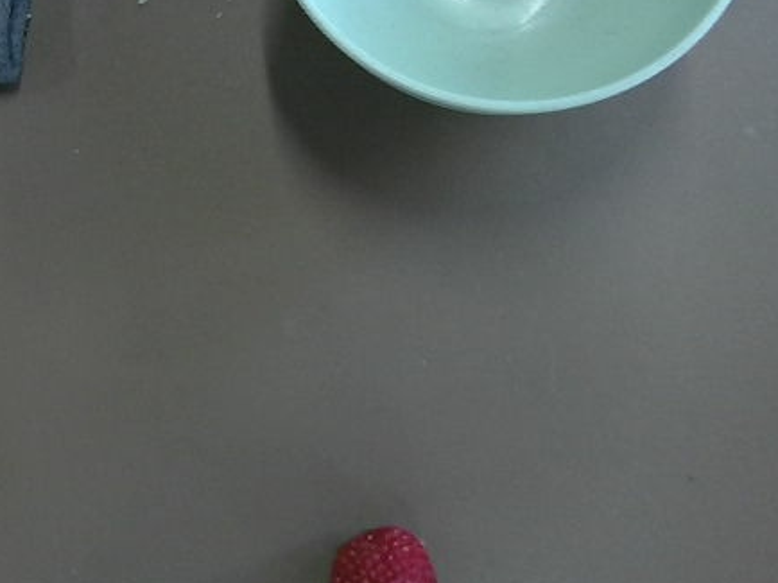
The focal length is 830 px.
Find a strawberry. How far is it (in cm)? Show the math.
Pixel: (382, 569)
Edges: (332, 566), (432, 566)
Size in pixels = 432 − 332 = 100 px
True size ≈ 2.8 cm
Distance from the camera = focal length × true size ÷ size in pixels = 830 × 2.8 ÷ 100 = 23.2 cm
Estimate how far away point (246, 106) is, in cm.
27.5
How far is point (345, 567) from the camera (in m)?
0.234
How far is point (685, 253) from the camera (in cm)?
26.3
